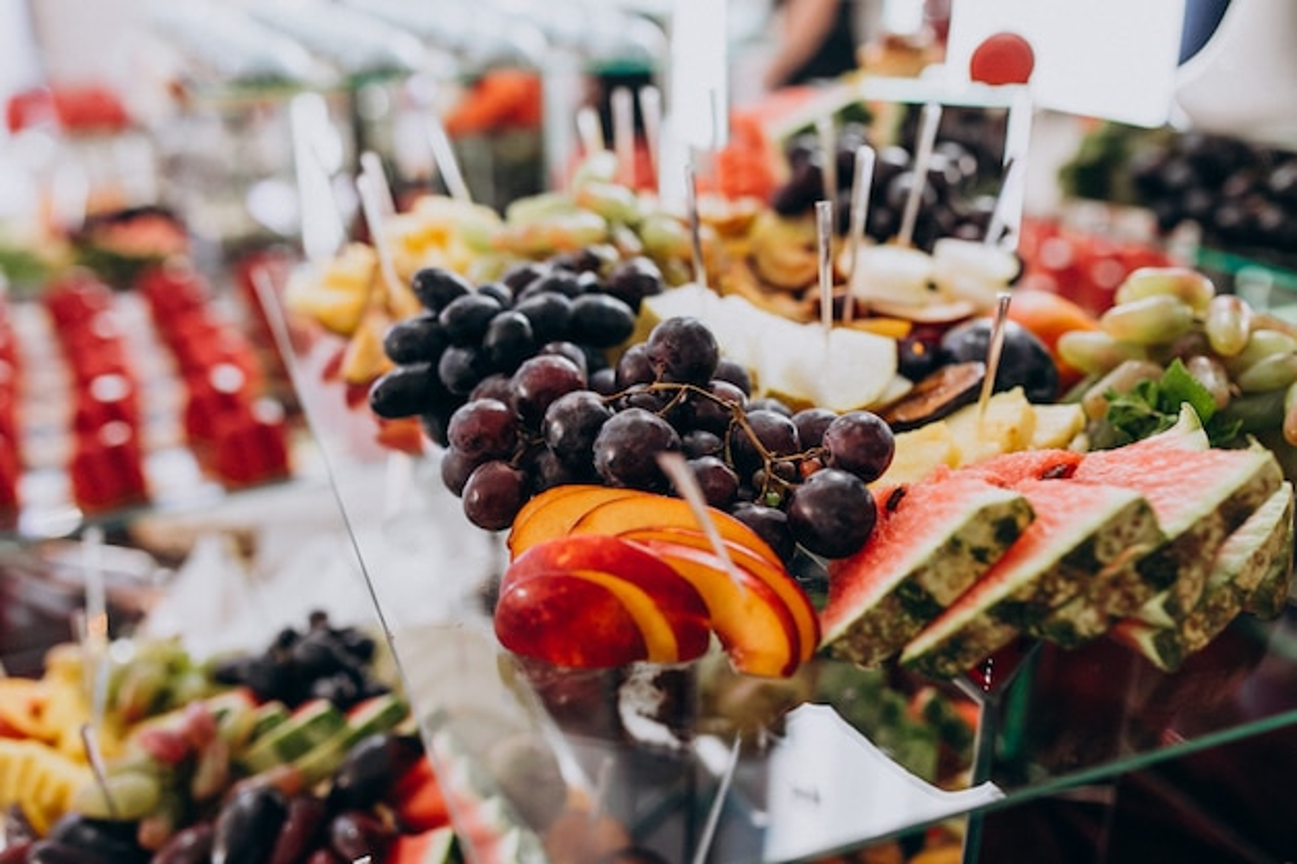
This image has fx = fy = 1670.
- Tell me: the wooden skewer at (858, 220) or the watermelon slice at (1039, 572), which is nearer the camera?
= watermelon slice
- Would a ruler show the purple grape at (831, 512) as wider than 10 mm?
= Yep
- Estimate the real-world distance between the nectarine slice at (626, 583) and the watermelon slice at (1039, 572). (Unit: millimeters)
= 115
